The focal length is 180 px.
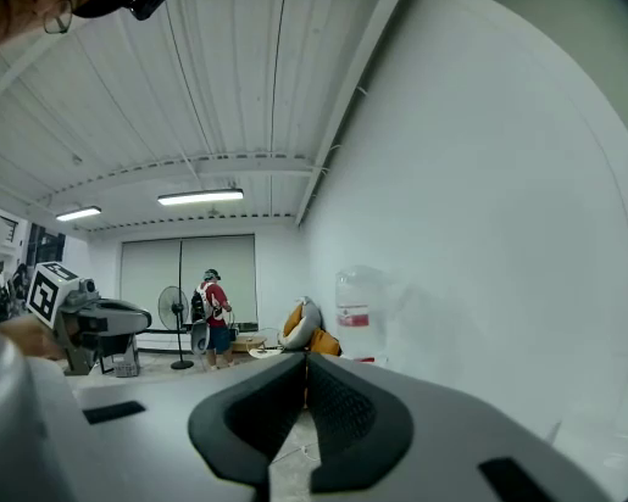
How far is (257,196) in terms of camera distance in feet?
10.294

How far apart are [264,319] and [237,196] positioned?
2.470m

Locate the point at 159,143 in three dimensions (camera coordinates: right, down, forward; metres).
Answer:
(-1.728, -1.249, 1.542)

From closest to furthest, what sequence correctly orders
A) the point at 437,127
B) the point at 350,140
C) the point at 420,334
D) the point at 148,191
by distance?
the point at 437,127 < the point at 420,334 < the point at 350,140 < the point at 148,191

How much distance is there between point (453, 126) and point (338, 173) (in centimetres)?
141.5

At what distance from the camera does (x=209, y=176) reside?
2.054 m

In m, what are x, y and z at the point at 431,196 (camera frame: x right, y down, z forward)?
(0.543, -0.258, 0.761)

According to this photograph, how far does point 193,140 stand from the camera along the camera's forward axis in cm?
167.1

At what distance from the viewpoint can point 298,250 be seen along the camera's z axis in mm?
3977

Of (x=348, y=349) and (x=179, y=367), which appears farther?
(x=179, y=367)

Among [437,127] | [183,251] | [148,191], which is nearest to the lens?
[437,127]

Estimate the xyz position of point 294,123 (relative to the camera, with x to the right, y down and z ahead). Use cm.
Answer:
(-19.8, -133.1, 171.3)

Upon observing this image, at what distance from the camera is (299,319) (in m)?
2.521

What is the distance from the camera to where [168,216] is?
3.294 metres

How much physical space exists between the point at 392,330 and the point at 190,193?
8.743ft

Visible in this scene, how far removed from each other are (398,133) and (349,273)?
870 mm

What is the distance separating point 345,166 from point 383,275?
1.297 m

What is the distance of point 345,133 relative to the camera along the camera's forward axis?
1669 millimetres

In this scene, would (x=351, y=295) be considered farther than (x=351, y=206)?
No

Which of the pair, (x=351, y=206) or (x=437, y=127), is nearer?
(x=437, y=127)

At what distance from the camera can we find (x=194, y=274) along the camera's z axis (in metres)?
3.636

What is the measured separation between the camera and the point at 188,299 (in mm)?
3492

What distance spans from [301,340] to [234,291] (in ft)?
6.792
